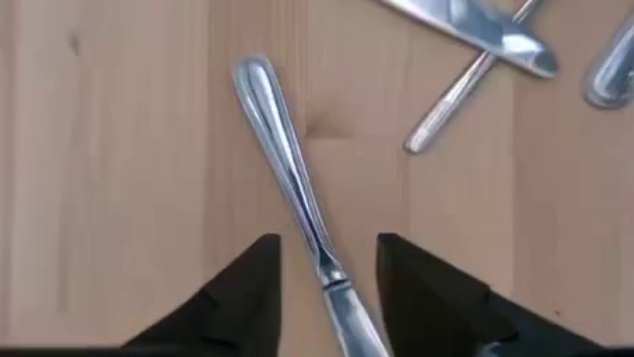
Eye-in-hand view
<question>Work out how far the table near 135,157 is from the camera's viewpoint.
[a] 66.4 cm
[b] 45.0 cm
[c] 30.5 cm
[d] 20.6 cm</question>
<answer>d</answer>
<question>Work out how far the lone knife near 289,172 is from the camera's viewpoint.
[a] 20.6 cm
[b] 6.5 cm
[c] 11.6 cm</question>
<answer>a</answer>
<question>Work out how far pixel 108,170 is from the camera's viewpoint.
[a] 31.6 cm
[b] 20.6 cm</question>
<answer>b</answer>
<question>Work out how far pixel 588,83 is from the camera's viewpoint.
[a] 4.4 cm
[b] 9.6 cm
[c] 46.4 cm
[d] 21.2 cm</question>
<answer>d</answer>
